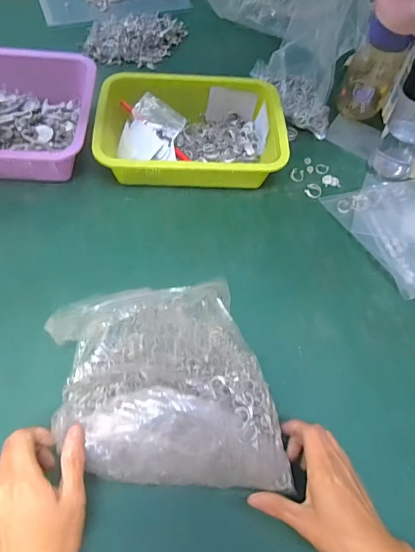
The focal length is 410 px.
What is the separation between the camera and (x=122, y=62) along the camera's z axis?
745 mm

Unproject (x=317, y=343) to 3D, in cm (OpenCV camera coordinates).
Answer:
(13.4, 8.2, 50.1)

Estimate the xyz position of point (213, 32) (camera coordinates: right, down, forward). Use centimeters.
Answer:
(1.3, -49.0, 81.9)

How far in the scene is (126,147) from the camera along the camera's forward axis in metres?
0.590

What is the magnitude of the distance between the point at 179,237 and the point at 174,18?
1.765 ft

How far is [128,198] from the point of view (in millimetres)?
597

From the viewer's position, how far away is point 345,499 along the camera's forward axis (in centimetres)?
34.3

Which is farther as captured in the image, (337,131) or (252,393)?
(337,131)

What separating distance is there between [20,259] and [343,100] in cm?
58.3

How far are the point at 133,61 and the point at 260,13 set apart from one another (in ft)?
0.931

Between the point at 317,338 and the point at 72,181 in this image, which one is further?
the point at 72,181

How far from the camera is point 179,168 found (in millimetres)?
568

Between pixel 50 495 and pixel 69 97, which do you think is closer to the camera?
pixel 50 495

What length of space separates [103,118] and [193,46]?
1.114ft

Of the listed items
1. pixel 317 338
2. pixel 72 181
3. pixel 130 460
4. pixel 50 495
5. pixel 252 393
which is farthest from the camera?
pixel 72 181

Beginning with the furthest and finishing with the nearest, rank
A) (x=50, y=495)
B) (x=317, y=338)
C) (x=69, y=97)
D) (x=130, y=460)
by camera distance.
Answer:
(x=69, y=97) > (x=317, y=338) > (x=130, y=460) > (x=50, y=495)

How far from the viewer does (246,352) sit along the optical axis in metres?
0.436

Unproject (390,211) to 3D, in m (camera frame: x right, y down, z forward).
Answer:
(0.272, -0.097, 0.612)

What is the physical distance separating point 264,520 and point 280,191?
433 mm

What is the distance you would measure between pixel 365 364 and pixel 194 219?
0.291 metres

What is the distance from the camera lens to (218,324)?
480mm

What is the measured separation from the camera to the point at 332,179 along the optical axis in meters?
0.641

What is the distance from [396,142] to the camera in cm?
61.5
